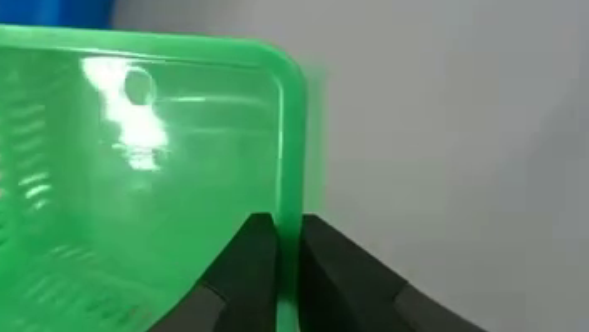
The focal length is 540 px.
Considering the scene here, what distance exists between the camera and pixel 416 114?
1.011 ft

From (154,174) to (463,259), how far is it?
0.184 m

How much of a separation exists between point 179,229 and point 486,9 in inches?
8.67

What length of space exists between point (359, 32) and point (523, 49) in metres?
0.088

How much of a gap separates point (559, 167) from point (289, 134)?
23.5 cm

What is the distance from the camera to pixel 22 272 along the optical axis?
181 mm

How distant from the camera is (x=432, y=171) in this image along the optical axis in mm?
303

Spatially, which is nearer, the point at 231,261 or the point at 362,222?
the point at 231,261

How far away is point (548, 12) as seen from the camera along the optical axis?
0.981ft

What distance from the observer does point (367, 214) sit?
308 millimetres

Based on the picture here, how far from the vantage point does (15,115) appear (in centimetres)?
17.7

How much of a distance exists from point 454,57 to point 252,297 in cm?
26.7

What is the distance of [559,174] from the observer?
0.290m

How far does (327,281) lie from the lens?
0.077 m

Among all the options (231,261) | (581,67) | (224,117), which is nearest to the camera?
(231,261)

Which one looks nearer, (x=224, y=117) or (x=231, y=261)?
(x=231, y=261)

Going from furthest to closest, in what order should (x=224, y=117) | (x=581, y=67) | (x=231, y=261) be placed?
(x=581, y=67) → (x=224, y=117) → (x=231, y=261)

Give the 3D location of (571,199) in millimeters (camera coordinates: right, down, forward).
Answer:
(138, 16, 287)

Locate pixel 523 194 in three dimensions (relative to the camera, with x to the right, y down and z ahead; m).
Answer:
(0.117, 0.014, 0.293)

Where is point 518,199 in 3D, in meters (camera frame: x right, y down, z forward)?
(0.114, 0.017, 0.293)

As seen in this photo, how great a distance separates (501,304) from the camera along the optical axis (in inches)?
11.37

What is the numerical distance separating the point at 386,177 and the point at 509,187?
0.063m
